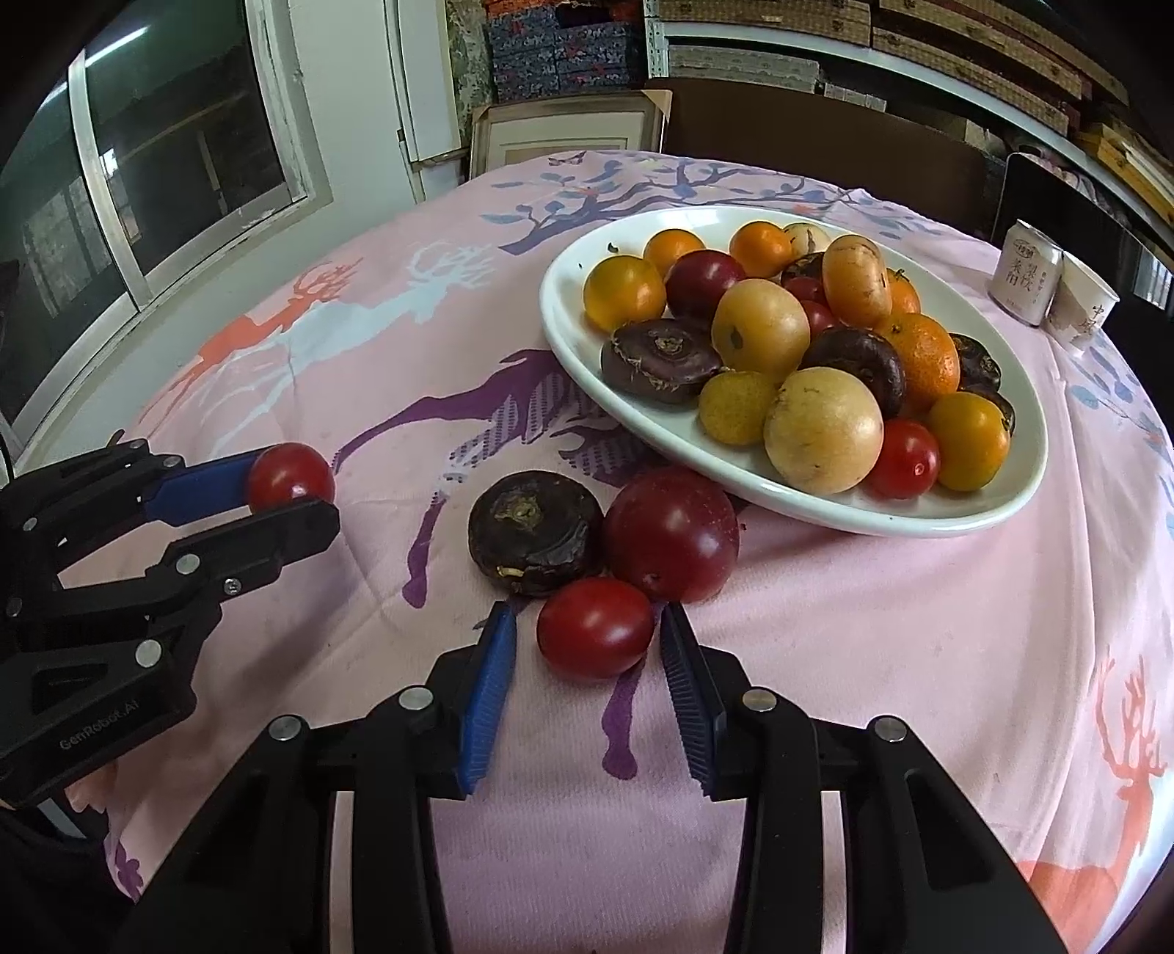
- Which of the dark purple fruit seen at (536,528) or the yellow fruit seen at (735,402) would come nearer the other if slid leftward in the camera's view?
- The yellow fruit.
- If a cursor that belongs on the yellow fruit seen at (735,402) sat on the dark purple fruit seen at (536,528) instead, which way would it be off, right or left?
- Left.
